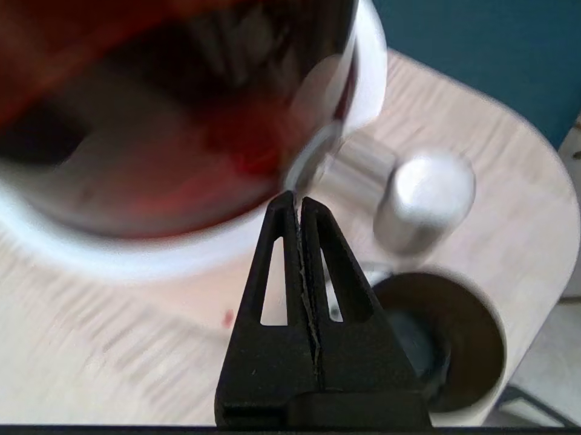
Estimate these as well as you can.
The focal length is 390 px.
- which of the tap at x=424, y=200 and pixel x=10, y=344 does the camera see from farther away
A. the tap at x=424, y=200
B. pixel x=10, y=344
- B. pixel x=10, y=344
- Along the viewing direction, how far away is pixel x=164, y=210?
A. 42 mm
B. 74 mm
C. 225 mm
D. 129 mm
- D. 129 mm
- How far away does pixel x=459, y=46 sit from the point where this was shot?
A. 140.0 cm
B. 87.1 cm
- B. 87.1 cm
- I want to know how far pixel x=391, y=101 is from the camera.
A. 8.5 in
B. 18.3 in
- B. 18.3 in
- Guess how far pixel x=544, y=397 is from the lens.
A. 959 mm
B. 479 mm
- A. 959 mm
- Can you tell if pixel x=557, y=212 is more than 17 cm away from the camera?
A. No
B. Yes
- B. Yes
